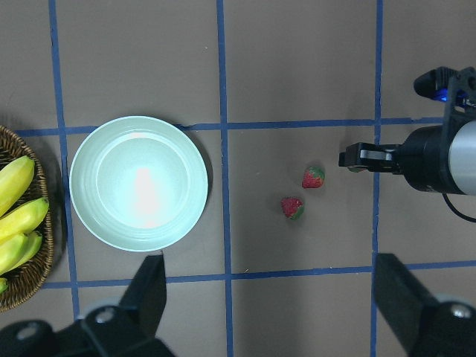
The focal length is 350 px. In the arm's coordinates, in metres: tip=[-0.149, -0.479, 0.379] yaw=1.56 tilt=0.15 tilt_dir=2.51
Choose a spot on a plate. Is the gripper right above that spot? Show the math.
Plate: pixel (139, 181)
Going straight down, the gripper lands at: (236, 181)
Gap right in the picture: about -0.144 m
Gap up in the picture: about 0.003 m
Picture right, in the arm's axes = (cos(yaw), sin(yaw)) = (cos(1.56), sin(1.56)) = (0.011, 1.000)
Picture up, in the arm's axes = (-sin(yaw), cos(yaw)) = (-1.000, 0.011)
Move = gap right * picture right + gap up * picture up = -0.144 * (0.011, 1.000) + 0.003 * (-1.000, 0.011) = (-0.005, -0.144) m
Target = tip + move = (-0.149, -0.479) + (-0.005, -0.144) = (-0.154, -0.623) m
Distance to move = sqrt((-0.005)^2 + (-0.144)^2) = 0.144 m
Lined up (within 0.02 m)? 0.144 >= 0.02, so no
